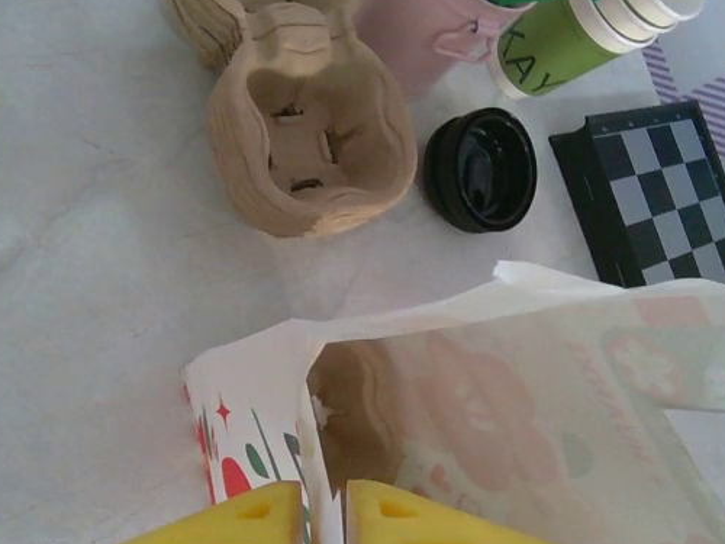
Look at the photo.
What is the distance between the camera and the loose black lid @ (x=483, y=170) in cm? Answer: 44.4
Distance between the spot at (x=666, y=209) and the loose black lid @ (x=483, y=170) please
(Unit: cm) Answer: 20.3
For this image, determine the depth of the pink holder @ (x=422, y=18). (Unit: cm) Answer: 37.7
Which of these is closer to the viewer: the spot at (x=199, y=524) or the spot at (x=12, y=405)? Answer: spot at (x=199, y=524)
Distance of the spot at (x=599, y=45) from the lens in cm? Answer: 44.2
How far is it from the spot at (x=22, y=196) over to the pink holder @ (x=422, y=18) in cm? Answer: 26.7
